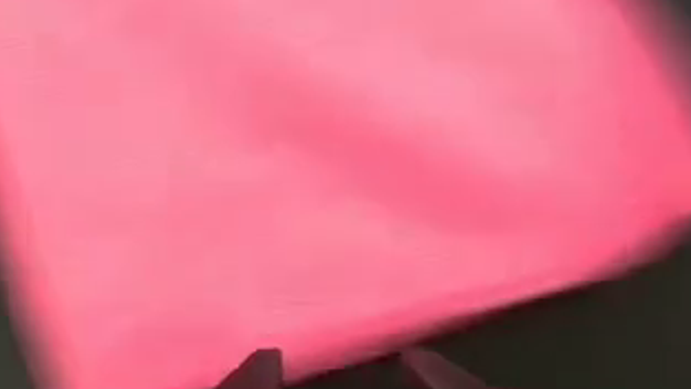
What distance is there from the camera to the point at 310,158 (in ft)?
0.526

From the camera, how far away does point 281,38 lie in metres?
0.168

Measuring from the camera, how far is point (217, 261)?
151mm

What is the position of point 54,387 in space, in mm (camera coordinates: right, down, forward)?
(-61, 40, 141)

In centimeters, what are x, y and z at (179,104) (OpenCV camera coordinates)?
(-3.8, -2.0, 16.1)

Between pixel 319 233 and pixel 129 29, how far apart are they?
65 millimetres

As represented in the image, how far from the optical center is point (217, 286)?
0.150 m

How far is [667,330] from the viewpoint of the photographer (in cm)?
16.1

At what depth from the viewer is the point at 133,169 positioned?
0.156 meters

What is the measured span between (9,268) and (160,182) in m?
0.038

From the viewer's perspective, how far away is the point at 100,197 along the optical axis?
0.154 meters

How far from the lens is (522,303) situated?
15.8 centimetres

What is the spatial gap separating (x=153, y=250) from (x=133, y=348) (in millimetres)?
21

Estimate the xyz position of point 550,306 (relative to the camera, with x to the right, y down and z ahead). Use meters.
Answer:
(0.044, 0.025, 0.159)

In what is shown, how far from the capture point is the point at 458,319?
15.6 cm
